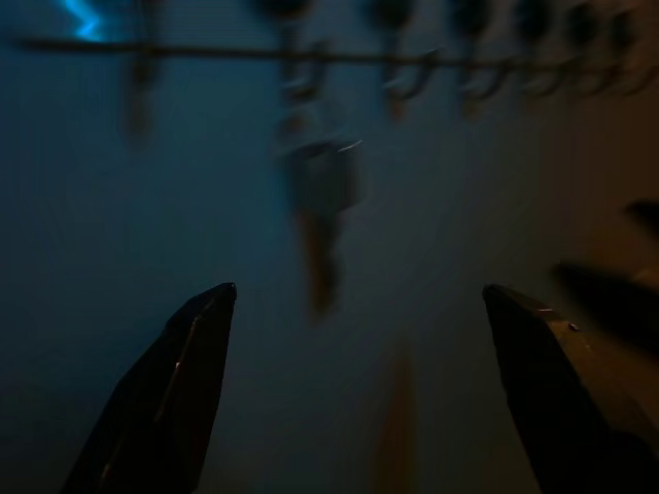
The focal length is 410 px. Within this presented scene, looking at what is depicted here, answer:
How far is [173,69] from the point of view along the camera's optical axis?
106mm

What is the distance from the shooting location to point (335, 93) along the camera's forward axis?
0.443 feet

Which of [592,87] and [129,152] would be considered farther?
[592,87]

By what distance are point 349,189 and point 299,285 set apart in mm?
37

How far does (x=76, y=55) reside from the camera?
0.094 metres

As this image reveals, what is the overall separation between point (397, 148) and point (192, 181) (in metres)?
0.077

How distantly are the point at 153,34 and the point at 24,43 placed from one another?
0.091 feet

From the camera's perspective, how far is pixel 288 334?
13.8cm

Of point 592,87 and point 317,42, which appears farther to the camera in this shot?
point 592,87

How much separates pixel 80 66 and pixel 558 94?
208 millimetres

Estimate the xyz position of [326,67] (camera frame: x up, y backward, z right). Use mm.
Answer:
(58, -132, -1)

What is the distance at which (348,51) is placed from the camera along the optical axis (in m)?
0.135

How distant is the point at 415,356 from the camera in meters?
0.171

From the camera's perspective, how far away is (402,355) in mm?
169

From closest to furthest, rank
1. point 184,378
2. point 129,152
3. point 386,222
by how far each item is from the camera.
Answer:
point 184,378, point 129,152, point 386,222

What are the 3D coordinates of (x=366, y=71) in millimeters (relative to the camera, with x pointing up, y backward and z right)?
(60, -140, 12)

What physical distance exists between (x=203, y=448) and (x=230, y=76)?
0.095 meters

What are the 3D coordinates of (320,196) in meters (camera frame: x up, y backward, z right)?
(0.017, -0.138, -0.004)

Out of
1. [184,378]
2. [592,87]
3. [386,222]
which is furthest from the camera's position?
[592,87]

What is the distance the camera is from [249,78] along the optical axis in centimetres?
11.8

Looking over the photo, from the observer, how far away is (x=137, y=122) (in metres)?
0.104

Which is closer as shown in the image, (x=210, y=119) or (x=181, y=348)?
(x=181, y=348)

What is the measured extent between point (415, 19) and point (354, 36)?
2.9cm
